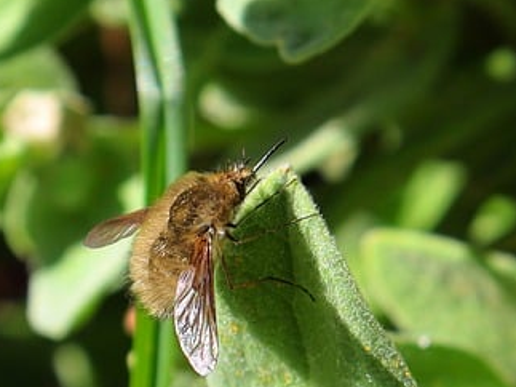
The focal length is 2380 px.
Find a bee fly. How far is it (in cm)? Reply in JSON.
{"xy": [182, 251], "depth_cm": 13.1}
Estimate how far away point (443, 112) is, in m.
0.16
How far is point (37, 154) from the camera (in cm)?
15.5
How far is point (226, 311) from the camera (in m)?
0.13
